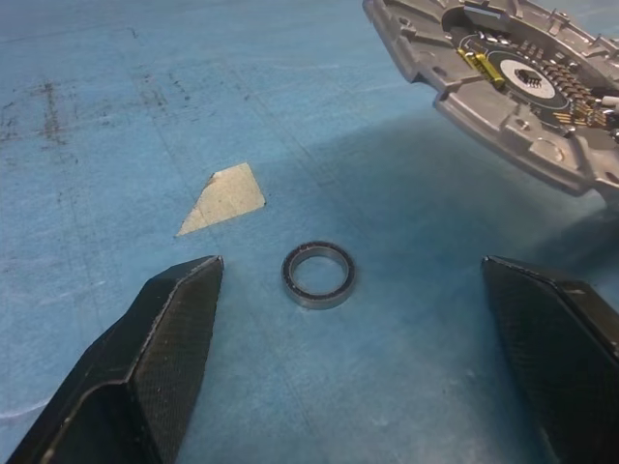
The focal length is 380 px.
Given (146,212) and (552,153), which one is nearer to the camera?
(552,153)

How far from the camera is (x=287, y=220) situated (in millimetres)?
127

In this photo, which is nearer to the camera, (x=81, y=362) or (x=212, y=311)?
(x=81, y=362)

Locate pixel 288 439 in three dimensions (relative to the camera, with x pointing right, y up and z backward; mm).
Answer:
(-5, -47, -85)

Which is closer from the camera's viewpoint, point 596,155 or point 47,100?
point 596,155

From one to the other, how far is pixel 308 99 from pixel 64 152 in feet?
0.35

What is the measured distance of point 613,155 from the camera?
0.09 m

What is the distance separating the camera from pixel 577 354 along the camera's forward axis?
6.5cm

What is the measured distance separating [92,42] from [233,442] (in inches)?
9.37

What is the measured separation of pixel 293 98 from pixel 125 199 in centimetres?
9.2

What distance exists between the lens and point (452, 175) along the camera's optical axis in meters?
0.14

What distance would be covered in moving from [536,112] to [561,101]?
14 mm

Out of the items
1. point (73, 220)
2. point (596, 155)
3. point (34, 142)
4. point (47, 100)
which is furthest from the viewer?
point (47, 100)

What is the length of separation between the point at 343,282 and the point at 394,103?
0.360 ft

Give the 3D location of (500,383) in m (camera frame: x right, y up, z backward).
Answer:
(0.045, -0.036, -0.090)

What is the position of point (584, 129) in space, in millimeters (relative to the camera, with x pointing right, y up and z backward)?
(73, 28, -100)

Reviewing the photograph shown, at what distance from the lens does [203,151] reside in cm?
15.3

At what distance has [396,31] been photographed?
0.09 metres

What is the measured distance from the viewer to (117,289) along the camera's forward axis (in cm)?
10.8

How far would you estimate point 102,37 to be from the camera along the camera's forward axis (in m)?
0.23

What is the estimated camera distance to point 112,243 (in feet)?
0.40

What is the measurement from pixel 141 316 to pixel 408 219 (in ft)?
0.29

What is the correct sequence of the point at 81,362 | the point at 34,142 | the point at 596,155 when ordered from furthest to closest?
the point at 34,142, the point at 596,155, the point at 81,362
